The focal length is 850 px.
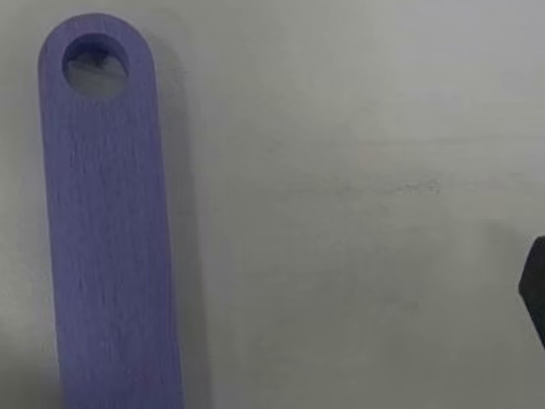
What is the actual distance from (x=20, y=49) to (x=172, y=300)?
0.048 meters

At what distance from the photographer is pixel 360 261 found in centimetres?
14.3

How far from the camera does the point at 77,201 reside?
0.411 feet

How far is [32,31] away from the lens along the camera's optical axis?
13.8 cm

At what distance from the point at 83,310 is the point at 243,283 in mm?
28

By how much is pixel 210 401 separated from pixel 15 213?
0.141ft

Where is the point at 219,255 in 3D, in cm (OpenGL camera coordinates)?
(-0.9, -0.8, -13.7)

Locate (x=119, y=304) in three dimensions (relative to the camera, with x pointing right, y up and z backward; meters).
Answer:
(-0.023, -0.015, -0.124)

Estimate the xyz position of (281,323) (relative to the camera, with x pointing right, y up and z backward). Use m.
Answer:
(0.001, -0.019, -0.138)

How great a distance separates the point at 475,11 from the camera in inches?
6.20

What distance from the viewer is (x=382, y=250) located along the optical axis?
144 mm

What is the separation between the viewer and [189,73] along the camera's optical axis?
0.468ft

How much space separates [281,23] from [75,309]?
0.197 feet

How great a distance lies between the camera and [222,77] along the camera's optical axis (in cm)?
14.4

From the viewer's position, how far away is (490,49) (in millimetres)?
157

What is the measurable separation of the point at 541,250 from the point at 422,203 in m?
0.028

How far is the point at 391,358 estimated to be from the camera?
5.55 inches

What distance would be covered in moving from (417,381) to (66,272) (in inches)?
2.36

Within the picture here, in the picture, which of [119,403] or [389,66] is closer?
[119,403]

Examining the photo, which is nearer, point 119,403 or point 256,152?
point 119,403
